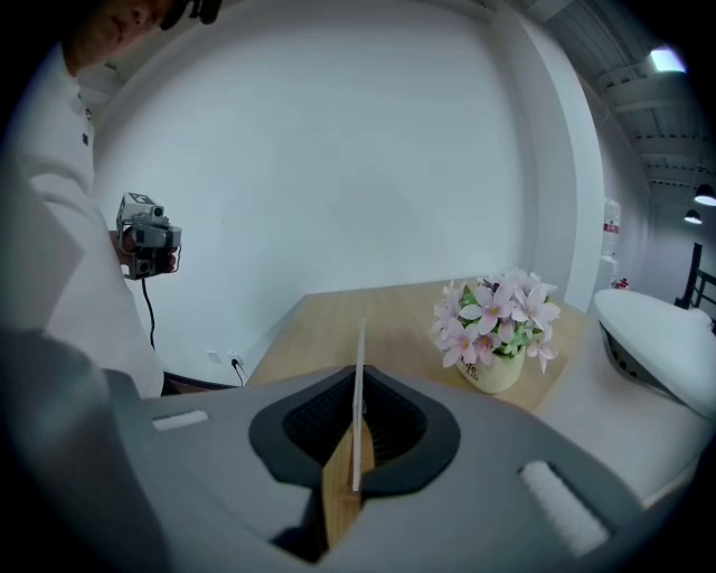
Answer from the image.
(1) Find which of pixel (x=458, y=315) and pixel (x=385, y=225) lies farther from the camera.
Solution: pixel (x=385, y=225)
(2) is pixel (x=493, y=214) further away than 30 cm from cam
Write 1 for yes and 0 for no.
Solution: 1
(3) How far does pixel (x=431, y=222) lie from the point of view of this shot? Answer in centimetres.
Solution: 63.2
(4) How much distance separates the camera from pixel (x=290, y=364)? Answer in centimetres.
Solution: 35.2
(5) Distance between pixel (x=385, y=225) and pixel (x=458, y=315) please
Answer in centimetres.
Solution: 51.1
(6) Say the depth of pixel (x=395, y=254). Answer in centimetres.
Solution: 67.6
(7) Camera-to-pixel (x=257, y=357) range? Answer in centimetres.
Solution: 87.2
